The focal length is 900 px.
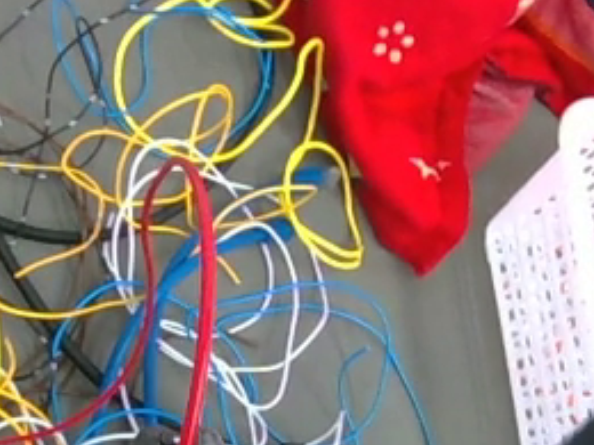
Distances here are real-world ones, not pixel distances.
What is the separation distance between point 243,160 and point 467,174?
0.15 metres

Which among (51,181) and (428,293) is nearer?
(51,181)

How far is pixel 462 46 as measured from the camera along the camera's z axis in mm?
563

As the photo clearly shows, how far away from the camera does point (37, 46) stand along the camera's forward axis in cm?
45.2

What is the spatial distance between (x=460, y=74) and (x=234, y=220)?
0.622 ft

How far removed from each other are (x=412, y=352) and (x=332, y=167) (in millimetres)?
119

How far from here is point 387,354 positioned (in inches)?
20.63

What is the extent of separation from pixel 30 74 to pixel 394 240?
23.4 cm

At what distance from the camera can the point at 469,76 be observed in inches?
23.80

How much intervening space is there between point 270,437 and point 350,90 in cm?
19.9

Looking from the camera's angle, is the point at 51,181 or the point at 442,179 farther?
the point at 442,179

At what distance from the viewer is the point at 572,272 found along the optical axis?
1.682 feet

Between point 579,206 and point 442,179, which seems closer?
point 579,206

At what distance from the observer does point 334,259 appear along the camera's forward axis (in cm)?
52.7

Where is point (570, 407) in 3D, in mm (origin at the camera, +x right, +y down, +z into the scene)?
(152, 105, 517)

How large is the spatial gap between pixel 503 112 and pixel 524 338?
0.573 ft

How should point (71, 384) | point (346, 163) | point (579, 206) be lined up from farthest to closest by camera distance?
point (346, 163), point (579, 206), point (71, 384)

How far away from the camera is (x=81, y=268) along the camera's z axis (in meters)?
0.42

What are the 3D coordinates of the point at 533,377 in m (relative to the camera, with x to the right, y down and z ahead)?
(0.141, 0.095, 0.553)

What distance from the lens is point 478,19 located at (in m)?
0.56

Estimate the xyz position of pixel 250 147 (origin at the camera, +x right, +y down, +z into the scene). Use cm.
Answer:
(-2.8, -4.2, 51.6)

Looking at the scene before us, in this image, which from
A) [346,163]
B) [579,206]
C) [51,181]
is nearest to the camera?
[51,181]

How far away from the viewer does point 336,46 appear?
51.9 centimetres
